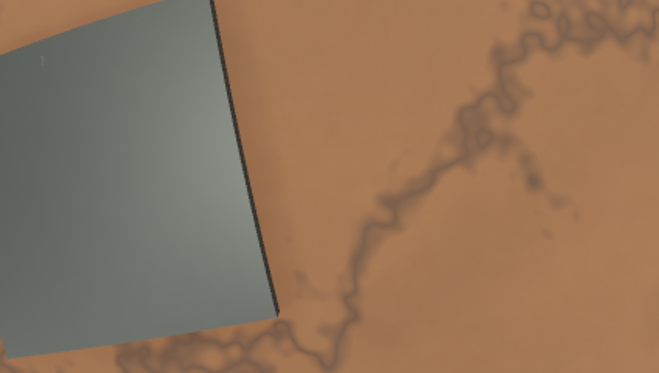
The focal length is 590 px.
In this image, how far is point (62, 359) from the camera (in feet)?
0.485

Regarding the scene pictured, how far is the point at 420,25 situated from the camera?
136mm

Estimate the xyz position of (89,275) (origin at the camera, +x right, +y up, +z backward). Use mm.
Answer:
(-61, -22, -140)

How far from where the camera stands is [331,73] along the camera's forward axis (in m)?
0.138

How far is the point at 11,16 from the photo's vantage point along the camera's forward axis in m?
0.141

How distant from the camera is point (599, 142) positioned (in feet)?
0.443

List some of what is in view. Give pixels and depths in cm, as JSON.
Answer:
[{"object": "tile", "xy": [111, 184], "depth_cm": 13.8}]

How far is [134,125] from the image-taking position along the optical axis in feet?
0.447

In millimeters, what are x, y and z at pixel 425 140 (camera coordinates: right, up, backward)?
(23, 11, -138)

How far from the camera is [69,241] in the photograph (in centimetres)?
13.9

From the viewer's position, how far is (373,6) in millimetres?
136
